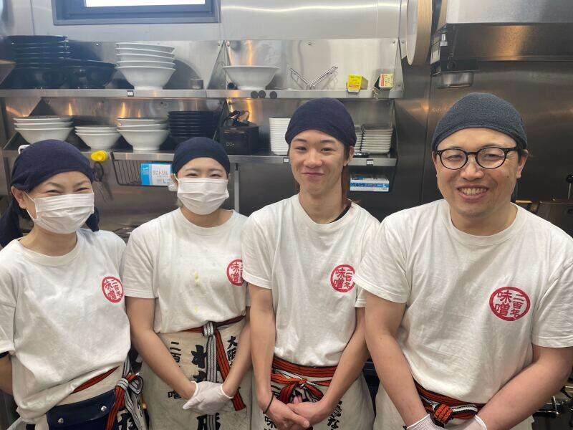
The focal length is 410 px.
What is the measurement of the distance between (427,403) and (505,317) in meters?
0.36

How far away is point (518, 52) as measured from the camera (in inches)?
83.5

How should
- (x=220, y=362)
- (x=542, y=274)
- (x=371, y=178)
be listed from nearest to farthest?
(x=542, y=274), (x=220, y=362), (x=371, y=178)

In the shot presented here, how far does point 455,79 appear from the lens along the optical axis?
1.94 metres

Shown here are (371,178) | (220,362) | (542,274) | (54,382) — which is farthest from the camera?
(371,178)

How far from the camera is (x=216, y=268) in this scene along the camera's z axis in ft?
5.12

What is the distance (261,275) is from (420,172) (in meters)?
1.50

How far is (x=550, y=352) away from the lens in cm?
115

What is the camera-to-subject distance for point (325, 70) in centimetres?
244

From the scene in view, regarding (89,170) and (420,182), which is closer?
(89,170)

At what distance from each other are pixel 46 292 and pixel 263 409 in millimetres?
856

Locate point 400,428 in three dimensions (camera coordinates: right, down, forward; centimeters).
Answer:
(38, 71, 135)

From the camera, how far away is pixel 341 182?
1531 mm

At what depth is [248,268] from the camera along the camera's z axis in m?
1.51

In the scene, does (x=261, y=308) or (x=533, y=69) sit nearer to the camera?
(x=261, y=308)

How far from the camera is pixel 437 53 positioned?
5.54 feet

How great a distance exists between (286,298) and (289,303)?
2 centimetres

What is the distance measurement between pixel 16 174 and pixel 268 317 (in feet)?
3.27

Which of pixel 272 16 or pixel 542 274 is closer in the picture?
pixel 542 274

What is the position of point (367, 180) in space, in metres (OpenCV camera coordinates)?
(0.44, -0.19, 2.24)

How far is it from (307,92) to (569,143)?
1579 millimetres

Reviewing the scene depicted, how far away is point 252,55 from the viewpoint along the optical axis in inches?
99.2

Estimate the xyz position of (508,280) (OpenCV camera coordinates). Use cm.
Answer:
(63, 18, 115)
